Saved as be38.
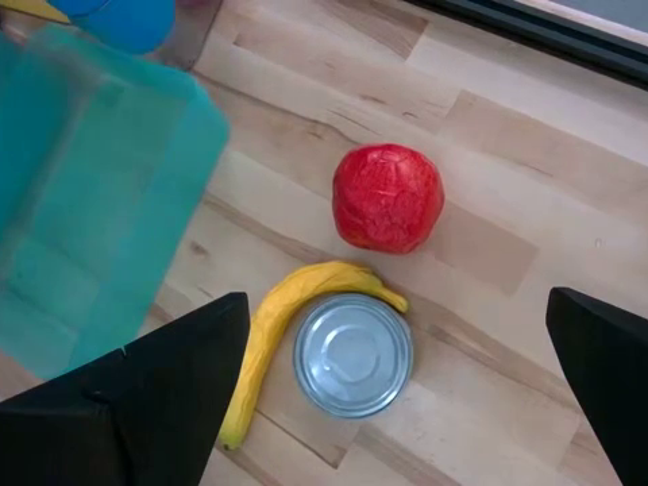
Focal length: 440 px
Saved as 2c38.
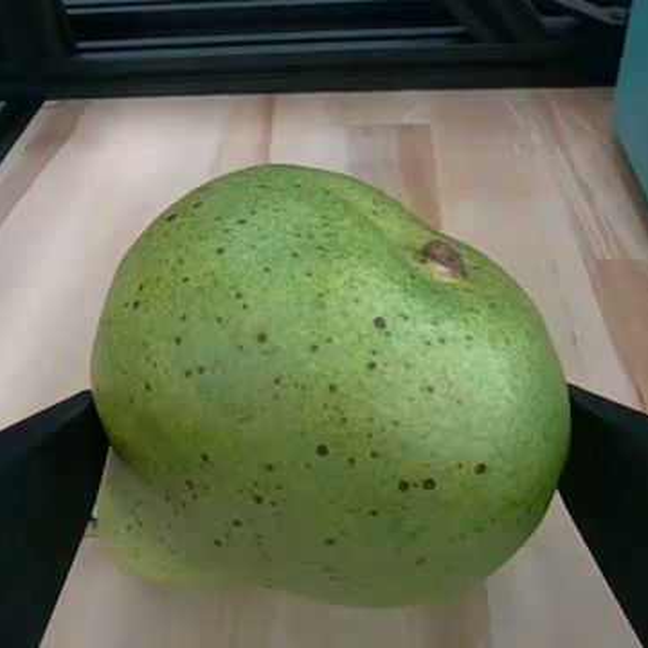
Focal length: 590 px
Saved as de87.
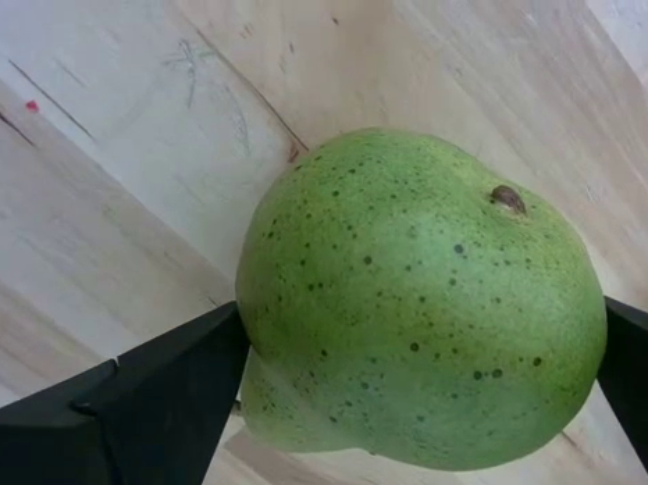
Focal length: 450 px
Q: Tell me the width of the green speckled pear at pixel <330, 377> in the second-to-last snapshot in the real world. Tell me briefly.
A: Just about 75 mm.
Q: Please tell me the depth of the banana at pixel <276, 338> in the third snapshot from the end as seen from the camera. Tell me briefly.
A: Looks like 330 mm.
